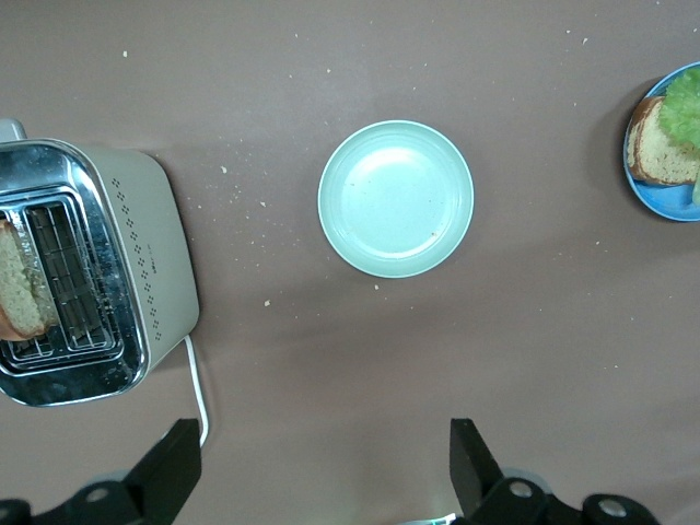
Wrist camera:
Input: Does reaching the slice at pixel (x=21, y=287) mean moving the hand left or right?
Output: Should be left.
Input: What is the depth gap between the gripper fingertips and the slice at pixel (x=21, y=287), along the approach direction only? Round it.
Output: 21cm along the approach axis.
